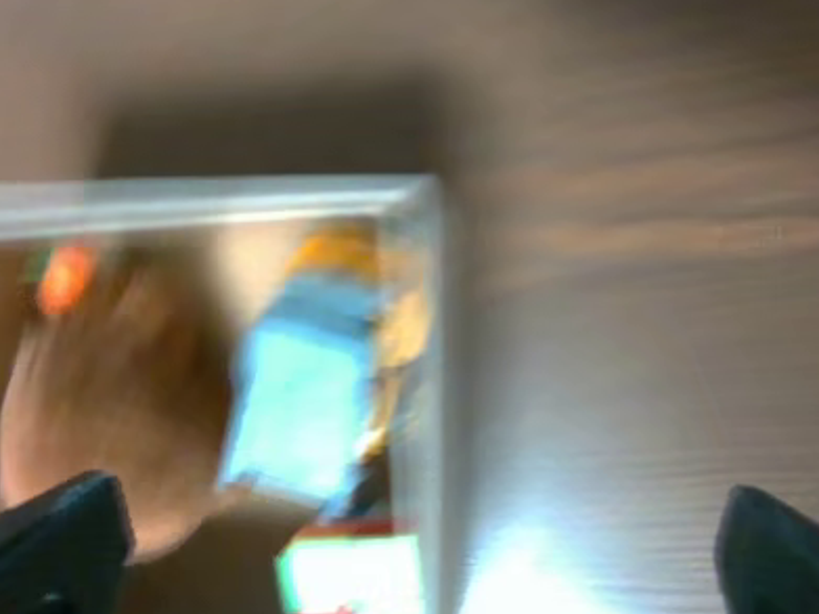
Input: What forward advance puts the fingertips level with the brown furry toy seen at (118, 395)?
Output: 14.5 centimetres
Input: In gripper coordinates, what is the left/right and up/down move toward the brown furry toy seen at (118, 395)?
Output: left: 11.3 centimetres / down: 7.4 centimetres
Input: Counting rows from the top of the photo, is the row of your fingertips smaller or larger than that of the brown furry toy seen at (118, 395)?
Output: larger
